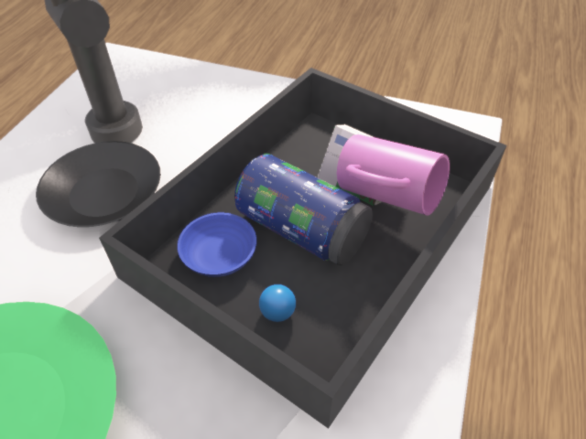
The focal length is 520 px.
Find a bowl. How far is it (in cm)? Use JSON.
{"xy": [217, 244], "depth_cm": 63.6}
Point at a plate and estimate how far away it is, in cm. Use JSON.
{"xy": [97, 184], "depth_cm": 71.1}
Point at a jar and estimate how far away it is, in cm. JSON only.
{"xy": [303, 208], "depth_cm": 57.9}
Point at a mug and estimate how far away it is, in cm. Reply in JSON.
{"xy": [396, 166], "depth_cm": 56.1}
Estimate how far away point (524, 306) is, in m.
1.515
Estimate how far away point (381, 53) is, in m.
2.410
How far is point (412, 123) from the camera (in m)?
0.707
